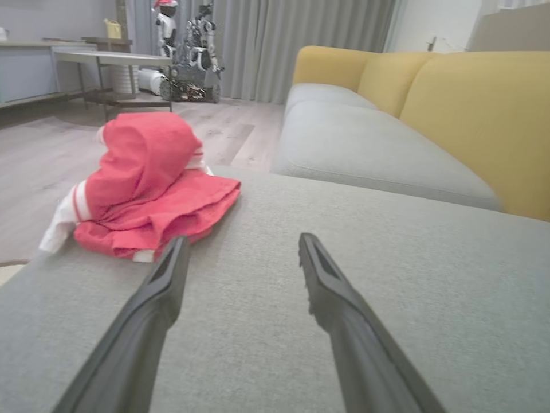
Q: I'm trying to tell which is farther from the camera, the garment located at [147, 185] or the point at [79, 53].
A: the point at [79, 53]
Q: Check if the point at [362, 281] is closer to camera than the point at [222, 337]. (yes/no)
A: no
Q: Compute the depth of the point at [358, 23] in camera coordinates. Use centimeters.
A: approximately 329.4 centimeters
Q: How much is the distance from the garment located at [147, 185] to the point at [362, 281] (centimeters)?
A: approximately 25.0 centimeters
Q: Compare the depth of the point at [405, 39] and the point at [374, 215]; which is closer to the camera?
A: the point at [374, 215]
